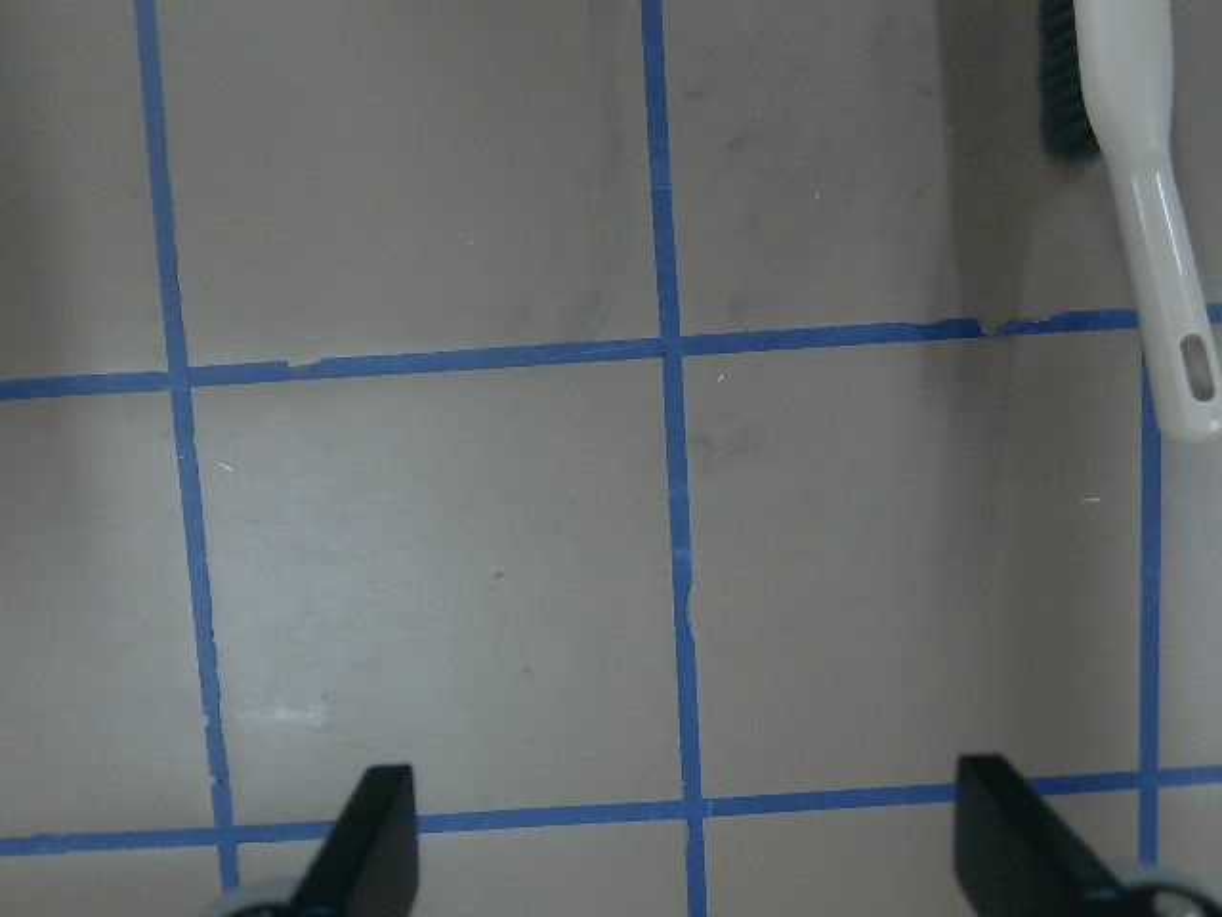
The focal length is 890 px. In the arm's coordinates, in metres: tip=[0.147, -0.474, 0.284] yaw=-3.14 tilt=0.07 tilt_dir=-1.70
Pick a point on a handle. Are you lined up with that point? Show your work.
Handle: pixel (1180, 358)
Where the gripper would land: (639, 558)
Error right in the image ≈ 0.218 m
Error up in the image ≈ 0.088 m
Image right, in the arm's axes = (cos(yaw), sin(yaw)) = (cos(-3.14), sin(-3.14)) = (-1.000, -0.002)
Image up, in the arm's axes = (-sin(yaw), cos(yaw)) = (0.002, -1.000)
Move = error right * image right + error up * image up = 0.218 * (-1.000, -0.002) + 0.088 * (0.002, -1.000) = (-0.218, -0.088) m
New position = tip + move = (0.147, -0.474) + (-0.218, -0.088) = (-0.071, -0.562) m
Distance to move = sqrt((-0.218)^2 + (-0.088)^2) = 0.235 m
Lined up (within 0.02 m)? 0.235 >= 0.02, so no
